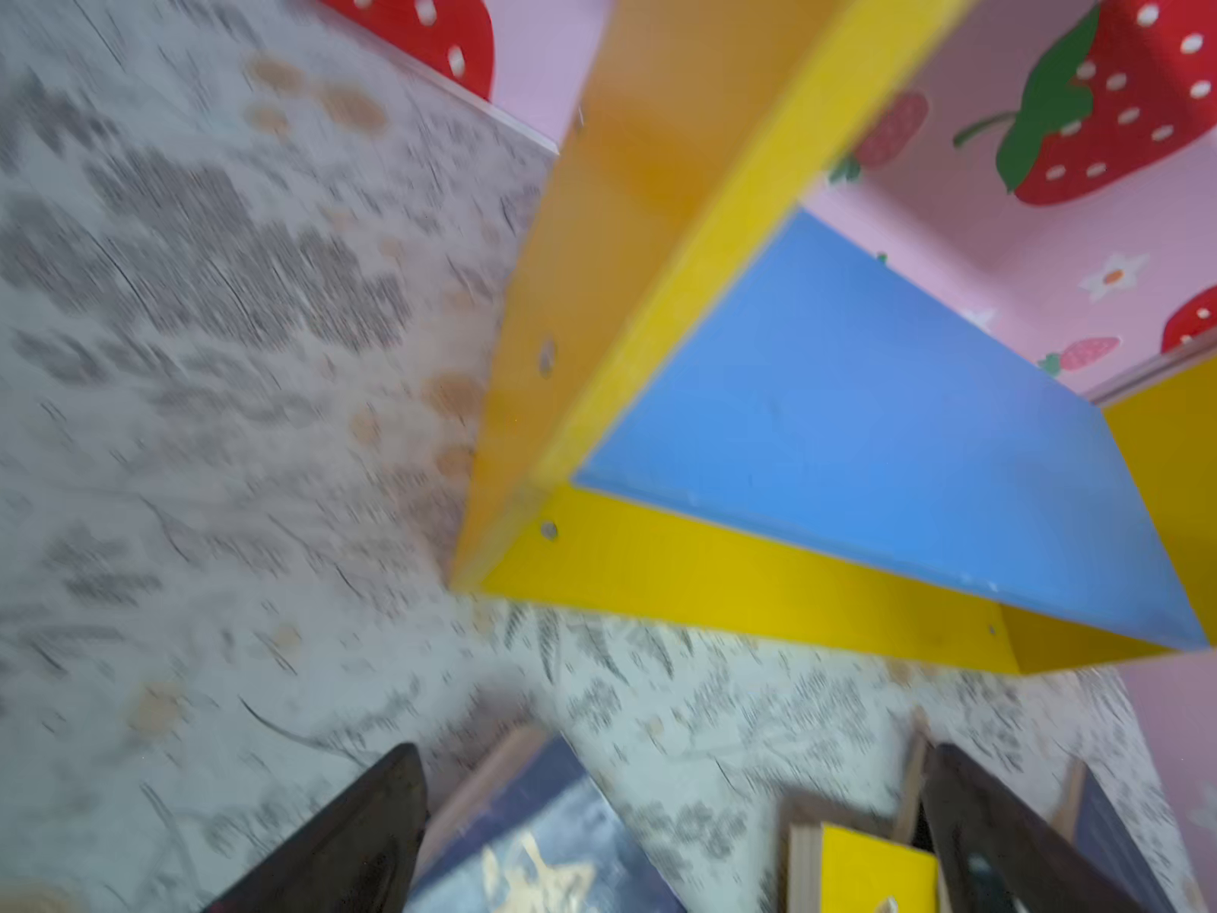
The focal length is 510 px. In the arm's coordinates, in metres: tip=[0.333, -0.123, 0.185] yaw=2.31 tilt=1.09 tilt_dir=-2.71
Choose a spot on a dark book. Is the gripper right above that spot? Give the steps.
Dark book: pixel (529, 844)
Spot straight below the gripper: (482, 794)
Gap right in the image ≈ 0.023 m
Gap up in the image ≈ -0.017 m
Image right, in the arm's axes = (cos(yaw), sin(yaw)) = (cos(2.31), sin(2.31)) = (-0.674, 0.739)
Image up, in the arm's axes = (-sin(yaw), cos(yaw)) = (-0.739, -0.674)
Move = gap right * image right + gap up * image up = 0.023 * (-0.674, 0.739) + (-0.017) * (-0.739, -0.674) = (-0.003, 0.028) m
New position = tip + move = (0.333, -0.123) + (-0.003, 0.028) = (0.330, -0.095) m
Length of the move = sqrt((-0.003)^2 + 0.028^2) = 0.028 m
Lined up (within 0.02 m)? 0.028 >= 0.02, so no
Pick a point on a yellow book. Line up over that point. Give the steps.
Yellow book: pixel (853, 873)
Spot straight below the gripper: (482, 794)
Gap right in the image ≈ 0.204 m
Gap up in the image ≈ -0.034 m
Image right, in the arm's axes = (cos(yaw), sin(yaw)) = (cos(2.31), sin(2.31)) = (-0.674, 0.739)
Image up, in the arm's axes = (-sin(yaw), cos(yaw)) = (-0.739, -0.674)
Move = gap right * image right + gap up * image up = 0.204 * (-0.674, 0.739) + (-0.034) * (-0.739, -0.674) = (-0.112, 0.174) m
New position = tip + move = (0.333, -0.123) + (-0.112, 0.174) = (0.221, 0.051) m
Length of the move = sqrt((-0.112)^2 + 0.174^2) = 0.207 m
Lined up before the move (within 0.02 m)? 0.207 >= 0.02, so no
